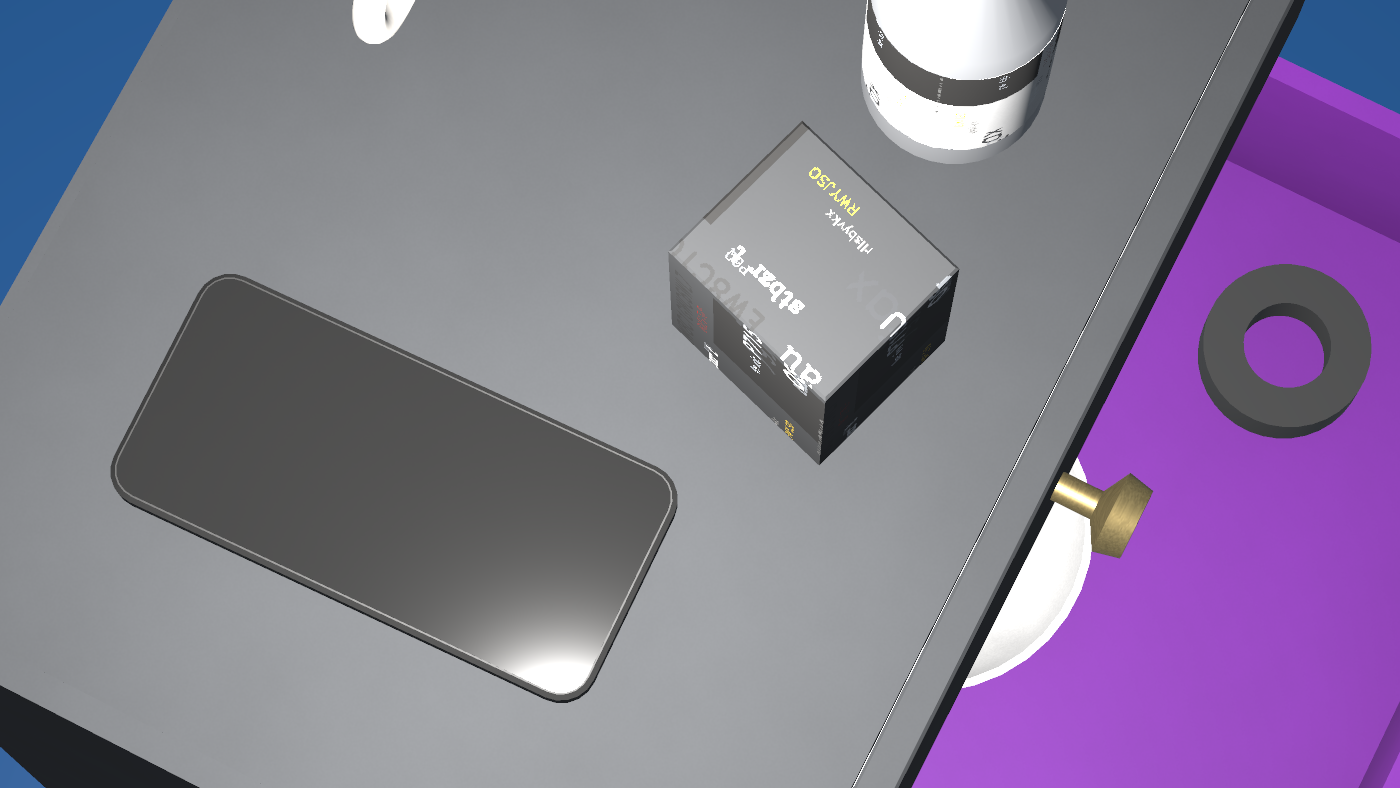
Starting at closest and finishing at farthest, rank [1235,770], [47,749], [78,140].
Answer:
[47,749] → [1235,770] → [78,140]

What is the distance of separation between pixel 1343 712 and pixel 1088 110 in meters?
0.34

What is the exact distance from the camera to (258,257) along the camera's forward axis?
1298 millimetres

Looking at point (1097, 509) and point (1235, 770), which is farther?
point (1235, 770)

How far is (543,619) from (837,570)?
3.49 inches

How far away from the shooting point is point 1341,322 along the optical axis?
61.97 inches

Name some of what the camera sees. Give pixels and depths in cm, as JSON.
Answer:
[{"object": "box", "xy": [811, 292], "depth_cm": 120.6}]

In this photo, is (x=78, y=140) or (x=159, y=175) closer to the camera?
(x=159, y=175)

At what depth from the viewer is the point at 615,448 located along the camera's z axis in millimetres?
1277

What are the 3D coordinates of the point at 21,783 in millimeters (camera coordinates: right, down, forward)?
(-295, 169, 1868)

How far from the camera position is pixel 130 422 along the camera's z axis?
1287 millimetres

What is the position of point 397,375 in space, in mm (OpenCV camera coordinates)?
(-90, -6, 1281)

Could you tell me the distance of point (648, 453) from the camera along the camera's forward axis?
50.53 inches

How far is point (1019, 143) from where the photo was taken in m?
1.30

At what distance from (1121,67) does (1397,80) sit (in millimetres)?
656

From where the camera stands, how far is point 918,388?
50.69 inches

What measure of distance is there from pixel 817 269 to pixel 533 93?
0.470 feet

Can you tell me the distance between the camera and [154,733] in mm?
1264
